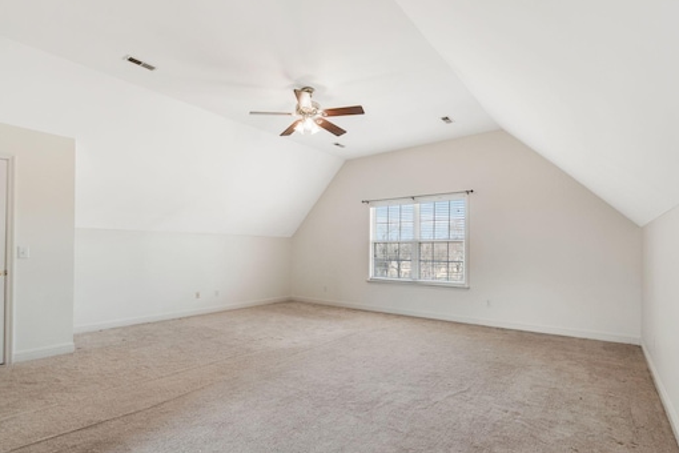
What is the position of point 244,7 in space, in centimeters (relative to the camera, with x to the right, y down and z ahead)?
(-68, -154, 257)

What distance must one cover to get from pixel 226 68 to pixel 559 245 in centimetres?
464

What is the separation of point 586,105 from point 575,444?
1.97m

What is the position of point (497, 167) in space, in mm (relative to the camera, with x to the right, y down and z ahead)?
(2341, -860, 5392)

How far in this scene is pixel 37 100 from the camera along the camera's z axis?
11.3ft

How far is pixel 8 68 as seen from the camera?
3145 millimetres

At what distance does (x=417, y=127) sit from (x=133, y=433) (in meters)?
4.75

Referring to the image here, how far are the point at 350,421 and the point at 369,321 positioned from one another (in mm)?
3334

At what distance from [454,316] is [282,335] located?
2.78 m

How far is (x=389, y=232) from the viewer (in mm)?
6608

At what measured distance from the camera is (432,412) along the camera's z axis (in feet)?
8.20

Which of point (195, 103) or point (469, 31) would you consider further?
point (195, 103)

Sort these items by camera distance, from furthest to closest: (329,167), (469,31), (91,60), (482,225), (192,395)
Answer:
1. (329,167)
2. (482,225)
3. (91,60)
4. (192,395)
5. (469,31)

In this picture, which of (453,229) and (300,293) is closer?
(453,229)

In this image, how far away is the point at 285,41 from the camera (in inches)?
118

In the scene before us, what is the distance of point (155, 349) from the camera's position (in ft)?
12.9

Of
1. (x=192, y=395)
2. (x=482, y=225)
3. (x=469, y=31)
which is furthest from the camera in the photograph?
(x=482, y=225)

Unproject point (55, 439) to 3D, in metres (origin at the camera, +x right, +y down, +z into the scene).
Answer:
(-1.75, 1.31, 2.03)

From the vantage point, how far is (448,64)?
3.38 m

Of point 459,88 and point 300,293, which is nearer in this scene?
point 459,88

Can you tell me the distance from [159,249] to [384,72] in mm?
4400

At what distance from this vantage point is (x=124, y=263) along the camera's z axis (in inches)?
204

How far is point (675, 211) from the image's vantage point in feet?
8.49
